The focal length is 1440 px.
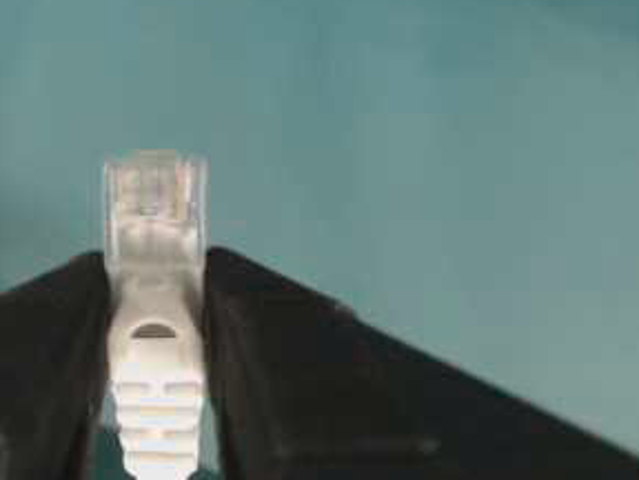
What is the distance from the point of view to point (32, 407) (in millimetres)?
96

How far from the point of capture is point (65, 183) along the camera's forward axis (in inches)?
8.85

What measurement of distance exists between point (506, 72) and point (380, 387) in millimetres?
113

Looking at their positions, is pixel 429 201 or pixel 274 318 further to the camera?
pixel 429 201

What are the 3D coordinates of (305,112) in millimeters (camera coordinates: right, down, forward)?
(-2, -19, 216)

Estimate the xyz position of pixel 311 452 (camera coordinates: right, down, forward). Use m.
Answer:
(0.000, 0.013, 0.091)

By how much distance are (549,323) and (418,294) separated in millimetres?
19

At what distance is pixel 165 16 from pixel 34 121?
2.7 centimetres

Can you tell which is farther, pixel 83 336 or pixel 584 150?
pixel 584 150

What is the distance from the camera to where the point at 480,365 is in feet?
0.718

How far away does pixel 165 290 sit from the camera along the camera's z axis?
0.152 m

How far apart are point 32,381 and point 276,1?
121 millimetres

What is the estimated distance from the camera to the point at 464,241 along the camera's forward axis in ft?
0.706

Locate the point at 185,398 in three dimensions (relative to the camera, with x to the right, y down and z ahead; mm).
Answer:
(-15, 17, 158)

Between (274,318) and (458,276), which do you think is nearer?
(274,318)

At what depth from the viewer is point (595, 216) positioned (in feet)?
0.693

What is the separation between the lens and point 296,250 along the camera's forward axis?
0.722 feet

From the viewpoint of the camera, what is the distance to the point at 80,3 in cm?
21.8

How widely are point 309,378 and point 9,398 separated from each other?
22 millimetres

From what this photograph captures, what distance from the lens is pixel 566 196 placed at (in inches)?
8.32

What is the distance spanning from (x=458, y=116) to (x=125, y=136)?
0.051 meters
